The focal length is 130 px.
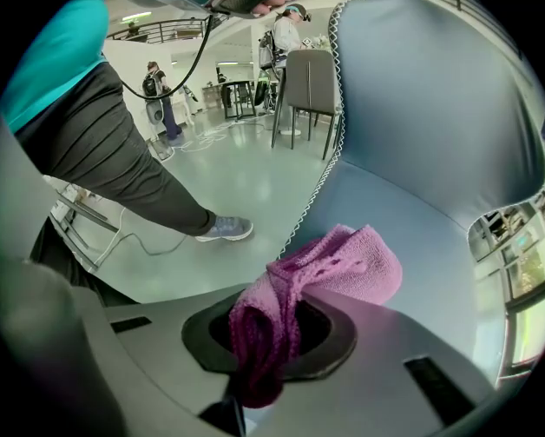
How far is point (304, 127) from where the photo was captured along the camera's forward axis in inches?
67.31

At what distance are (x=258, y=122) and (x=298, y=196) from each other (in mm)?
1865

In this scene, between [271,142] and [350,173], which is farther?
[271,142]

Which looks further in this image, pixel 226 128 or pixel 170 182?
pixel 226 128

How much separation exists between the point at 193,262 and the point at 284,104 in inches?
54.38

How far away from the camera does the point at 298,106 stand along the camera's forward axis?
81.2 centimetres

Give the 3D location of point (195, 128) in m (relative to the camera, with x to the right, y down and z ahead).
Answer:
(-1.514, -1.781, 2.054)

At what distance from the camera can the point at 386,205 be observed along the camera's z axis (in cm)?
16.7

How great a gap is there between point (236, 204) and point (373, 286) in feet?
2.472

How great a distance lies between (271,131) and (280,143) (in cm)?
46.4

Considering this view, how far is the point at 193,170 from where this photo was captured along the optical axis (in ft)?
3.399

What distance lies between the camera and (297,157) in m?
1.099

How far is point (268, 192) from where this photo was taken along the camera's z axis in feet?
2.691

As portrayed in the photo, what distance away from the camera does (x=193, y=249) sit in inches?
22.80

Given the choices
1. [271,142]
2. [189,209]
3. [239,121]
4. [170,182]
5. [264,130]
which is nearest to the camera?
[170,182]

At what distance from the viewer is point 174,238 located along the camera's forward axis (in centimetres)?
61.6

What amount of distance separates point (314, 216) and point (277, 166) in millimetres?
949

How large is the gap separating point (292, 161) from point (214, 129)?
165.0 cm

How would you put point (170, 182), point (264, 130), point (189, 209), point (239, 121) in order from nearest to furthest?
point (170, 182), point (189, 209), point (264, 130), point (239, 121)

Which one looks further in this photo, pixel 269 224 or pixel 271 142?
pixel 271 142

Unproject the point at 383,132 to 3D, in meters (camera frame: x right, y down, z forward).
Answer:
(0.178, -0.139, 0.150)

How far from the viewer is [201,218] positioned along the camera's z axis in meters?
0.464

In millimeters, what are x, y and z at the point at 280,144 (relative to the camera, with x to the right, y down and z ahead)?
(87, -786, 1280)
